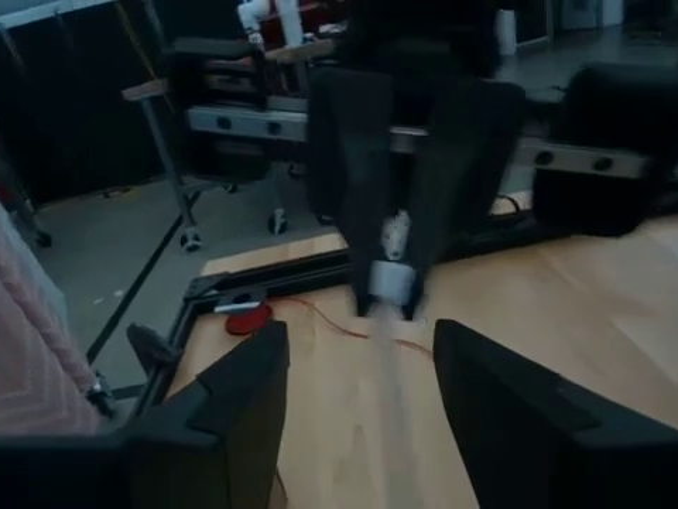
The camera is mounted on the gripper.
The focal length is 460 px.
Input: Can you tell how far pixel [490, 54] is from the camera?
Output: 169 mm
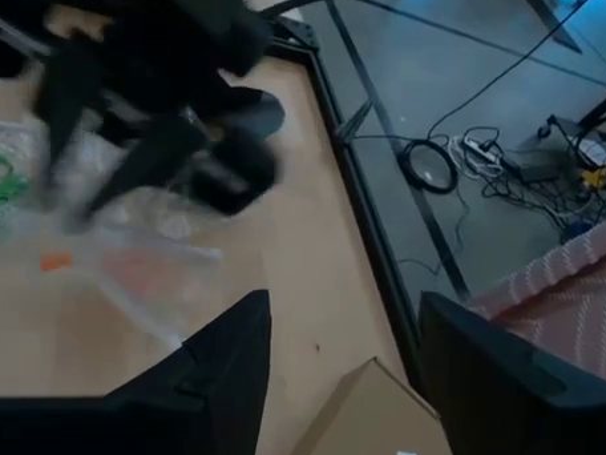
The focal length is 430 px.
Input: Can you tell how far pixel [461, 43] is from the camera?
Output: 2953 mm
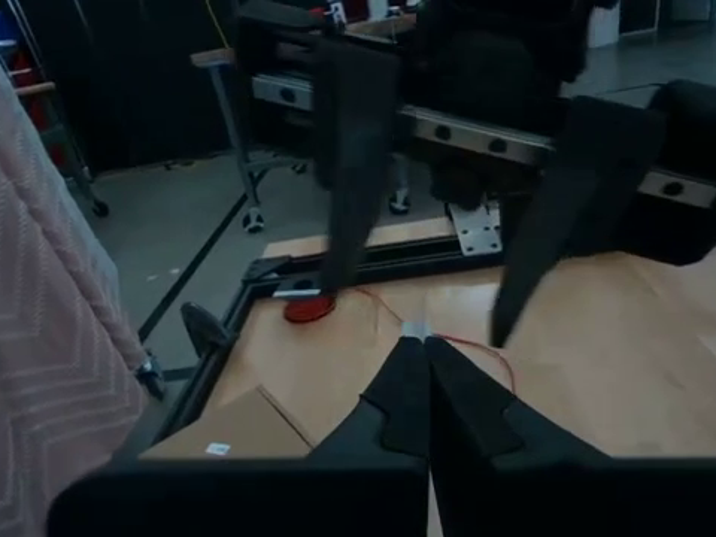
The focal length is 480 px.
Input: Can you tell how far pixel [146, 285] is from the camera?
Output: 2470 mm
